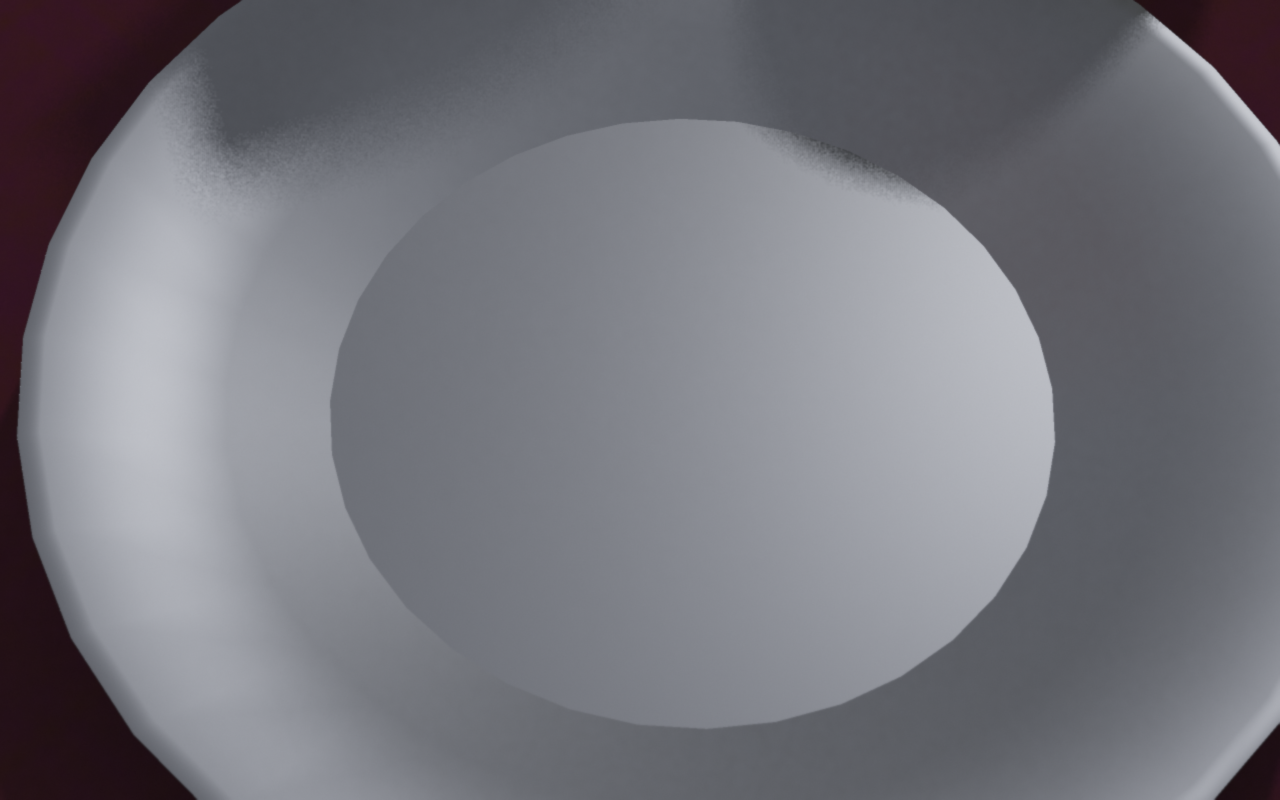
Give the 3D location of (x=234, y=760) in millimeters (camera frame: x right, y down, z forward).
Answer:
(-49, 44, 252)

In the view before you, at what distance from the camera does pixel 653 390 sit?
30.0cm

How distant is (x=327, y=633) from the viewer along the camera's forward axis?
0.896ft

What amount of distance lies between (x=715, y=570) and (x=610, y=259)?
2.17 inches

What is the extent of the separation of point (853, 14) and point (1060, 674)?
11.6 centimetres

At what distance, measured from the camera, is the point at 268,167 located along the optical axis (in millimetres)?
311

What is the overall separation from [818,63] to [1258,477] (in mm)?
98

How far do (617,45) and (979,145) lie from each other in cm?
5.9

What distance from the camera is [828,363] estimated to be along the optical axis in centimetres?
30.3

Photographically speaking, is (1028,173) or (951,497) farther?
(1028,173)

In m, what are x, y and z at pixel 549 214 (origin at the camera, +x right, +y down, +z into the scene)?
(-0.014, -0.028, 0.318)

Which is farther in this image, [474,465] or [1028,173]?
[1028,173]

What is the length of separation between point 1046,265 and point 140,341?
133 millimetres

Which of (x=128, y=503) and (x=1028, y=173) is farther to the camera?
(x=1028, y=173)

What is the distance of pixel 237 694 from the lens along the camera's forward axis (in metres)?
0.260

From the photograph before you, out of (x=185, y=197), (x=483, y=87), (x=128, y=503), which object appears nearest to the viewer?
(x=128, y=503)

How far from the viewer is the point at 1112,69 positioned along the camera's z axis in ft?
1.038

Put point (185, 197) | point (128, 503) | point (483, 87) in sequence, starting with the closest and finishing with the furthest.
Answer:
point (128, 503), point (185, 197), point (483, 87)

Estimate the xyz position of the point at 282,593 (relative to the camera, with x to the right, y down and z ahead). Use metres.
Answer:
(-0.048, 0.026, 0.275)

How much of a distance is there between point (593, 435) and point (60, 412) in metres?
0.073

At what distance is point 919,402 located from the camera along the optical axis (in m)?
0.300

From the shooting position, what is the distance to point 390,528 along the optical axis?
28.8cm

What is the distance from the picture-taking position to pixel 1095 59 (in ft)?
1.042
